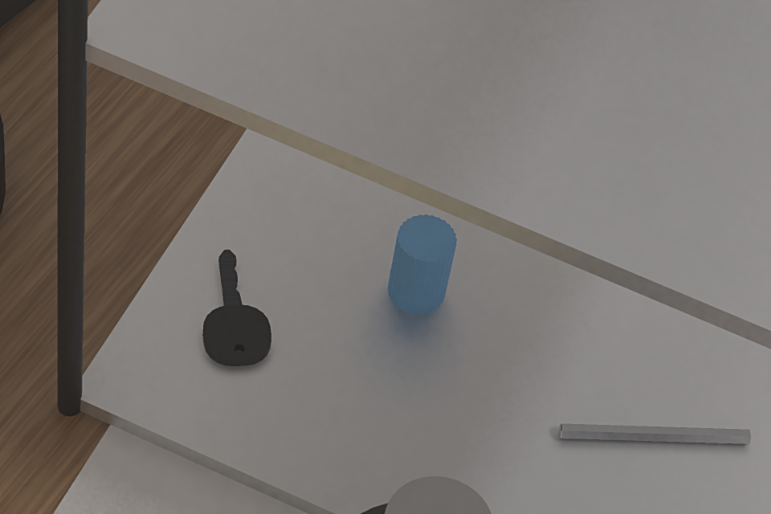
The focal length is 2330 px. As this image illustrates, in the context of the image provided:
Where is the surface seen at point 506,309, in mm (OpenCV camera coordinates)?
(43, 19, 826)

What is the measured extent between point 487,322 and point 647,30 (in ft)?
0.589

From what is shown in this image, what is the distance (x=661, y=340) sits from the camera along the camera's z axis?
826 mm

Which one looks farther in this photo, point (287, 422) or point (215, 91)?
point (287, 422)

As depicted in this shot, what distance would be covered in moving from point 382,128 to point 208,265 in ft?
0.656

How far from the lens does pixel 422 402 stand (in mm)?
798

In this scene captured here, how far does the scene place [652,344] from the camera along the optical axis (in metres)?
0.824

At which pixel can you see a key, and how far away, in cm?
(235, 324), 80.5 cm

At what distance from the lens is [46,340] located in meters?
0.806

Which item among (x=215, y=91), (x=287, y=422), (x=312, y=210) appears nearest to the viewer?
(x=215, y=91)

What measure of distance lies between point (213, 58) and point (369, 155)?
0.176ft

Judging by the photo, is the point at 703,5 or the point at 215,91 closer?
the point at 215,91

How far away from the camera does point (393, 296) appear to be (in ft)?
2.693

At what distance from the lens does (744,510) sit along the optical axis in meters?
0.786

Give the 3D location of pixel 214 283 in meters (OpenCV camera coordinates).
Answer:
(-0.060, 0.009, 0.819)

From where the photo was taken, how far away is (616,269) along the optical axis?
618 mm

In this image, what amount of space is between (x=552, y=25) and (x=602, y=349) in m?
0.184

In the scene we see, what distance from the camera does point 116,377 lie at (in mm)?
791
